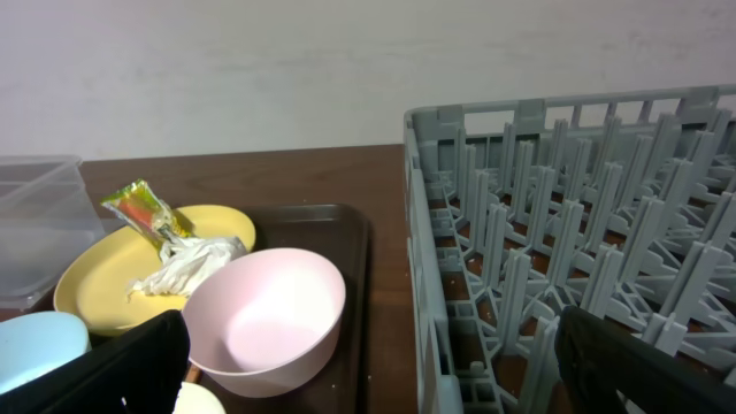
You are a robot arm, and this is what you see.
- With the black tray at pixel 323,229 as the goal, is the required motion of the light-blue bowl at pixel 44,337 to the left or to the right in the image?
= right
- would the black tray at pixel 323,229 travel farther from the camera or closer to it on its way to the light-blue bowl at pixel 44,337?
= closer
